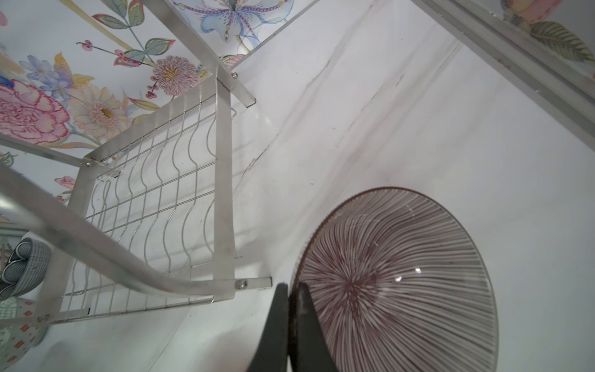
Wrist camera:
| distance from the striped bowl near (395,279) to the spot at (217,336) | 23 cm |
| the rack near (222,180) camera distance | 24 cm |
| depth reading for the spot at (217,336) | 25 cm |
| the spot at (457,260) distance from the rack near (222,180) | 22 cm |
| the striped bowl near (395,279) camera depth | 13 cm |
| estimated depth of the spot at (318,177) | 26 cm |
